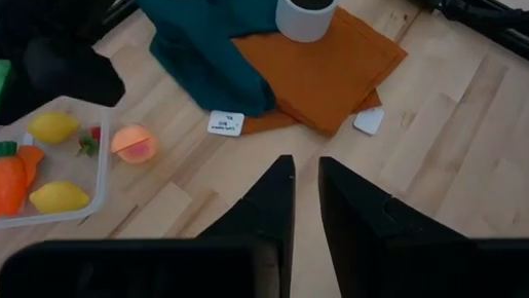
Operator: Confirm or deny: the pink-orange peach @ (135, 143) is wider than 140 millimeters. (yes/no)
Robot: no
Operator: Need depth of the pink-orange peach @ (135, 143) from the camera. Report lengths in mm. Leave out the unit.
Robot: 428
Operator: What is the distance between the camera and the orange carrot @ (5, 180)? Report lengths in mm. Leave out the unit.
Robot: 401
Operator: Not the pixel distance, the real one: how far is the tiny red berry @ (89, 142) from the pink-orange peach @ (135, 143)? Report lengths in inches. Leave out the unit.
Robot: 3
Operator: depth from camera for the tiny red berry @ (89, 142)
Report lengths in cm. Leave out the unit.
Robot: 46
